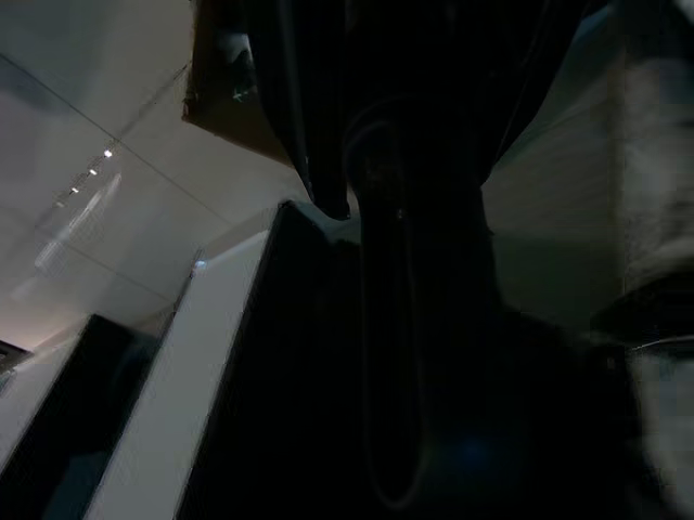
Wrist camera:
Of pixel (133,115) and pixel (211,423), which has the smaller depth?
Pixel (211,423)
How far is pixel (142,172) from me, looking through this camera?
Approximately 106.2 centimetres
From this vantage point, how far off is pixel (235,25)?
Approximately 67.2 centimetres
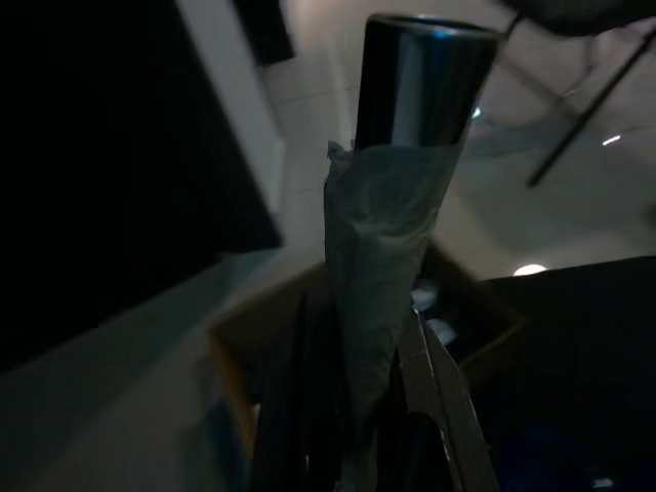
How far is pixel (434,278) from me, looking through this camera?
Approximately 82.6 centimetres
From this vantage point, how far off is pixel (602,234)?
Approximately 89.2 centimetres
